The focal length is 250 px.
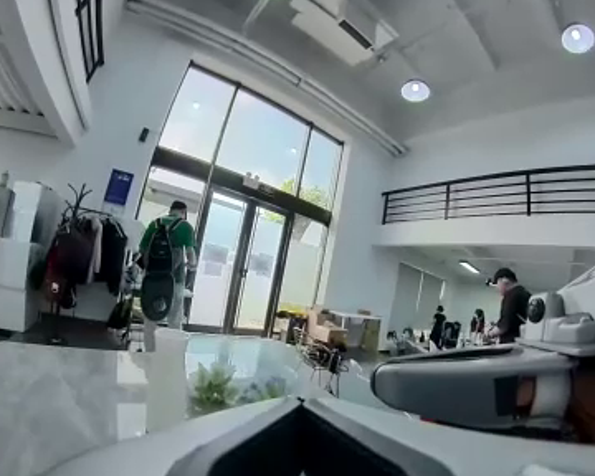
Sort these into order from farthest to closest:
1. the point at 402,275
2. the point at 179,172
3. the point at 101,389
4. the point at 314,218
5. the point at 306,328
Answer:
1. the point at 402,275
2. the point at 314,218
3. the point at 306,328
4. the point at 179,172
5. the point at 101,389

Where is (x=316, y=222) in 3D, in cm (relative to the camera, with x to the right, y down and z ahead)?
(38.3, -32.1, 505.3)

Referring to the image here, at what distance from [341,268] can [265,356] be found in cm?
242.1

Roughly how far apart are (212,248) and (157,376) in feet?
12.10

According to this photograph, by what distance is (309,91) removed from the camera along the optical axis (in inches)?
177.10

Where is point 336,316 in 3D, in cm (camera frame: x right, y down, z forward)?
(72.5, 144.4, 442.7)

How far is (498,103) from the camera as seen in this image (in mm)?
3939

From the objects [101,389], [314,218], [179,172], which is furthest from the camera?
[314,218]

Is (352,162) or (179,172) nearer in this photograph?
(179,172)

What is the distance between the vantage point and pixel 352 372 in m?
3.24

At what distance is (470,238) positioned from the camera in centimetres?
389.0

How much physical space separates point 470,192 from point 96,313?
6.29 m

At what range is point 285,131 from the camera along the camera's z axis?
4.81m

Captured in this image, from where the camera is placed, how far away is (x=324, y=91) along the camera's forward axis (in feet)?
14.84

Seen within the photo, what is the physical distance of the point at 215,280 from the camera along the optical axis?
3.93 metres

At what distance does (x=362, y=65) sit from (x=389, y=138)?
5.423 ft

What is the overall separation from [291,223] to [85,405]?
437.4 centimetres

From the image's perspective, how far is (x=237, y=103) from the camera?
4304 millimetres

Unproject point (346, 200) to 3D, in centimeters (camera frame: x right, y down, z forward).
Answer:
(100.4, -78.1, 515.5)

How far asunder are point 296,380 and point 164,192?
3639mm

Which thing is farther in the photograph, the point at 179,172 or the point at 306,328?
the point at 306,328

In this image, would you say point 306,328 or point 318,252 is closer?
point 306,328

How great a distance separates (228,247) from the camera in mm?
4102
